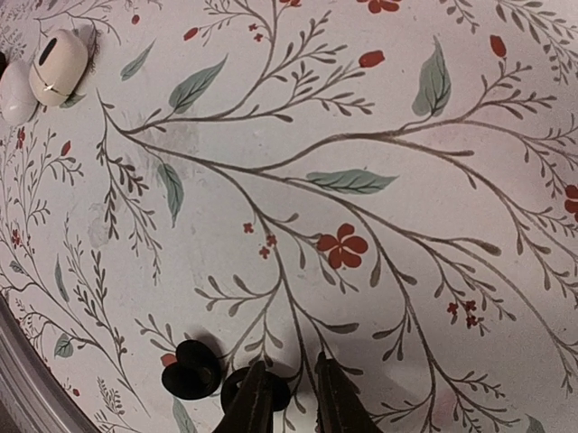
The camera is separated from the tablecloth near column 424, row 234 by 0.091 metres.
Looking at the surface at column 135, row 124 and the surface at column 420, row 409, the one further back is the surface at column 135, row 124.
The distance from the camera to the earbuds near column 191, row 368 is 0.108 metres.
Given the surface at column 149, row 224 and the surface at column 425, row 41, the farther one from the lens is the surface at column 149, row 224.
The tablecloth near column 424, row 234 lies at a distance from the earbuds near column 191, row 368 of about 0.100 metres.
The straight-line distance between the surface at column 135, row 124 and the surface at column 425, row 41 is 0.128 metres.
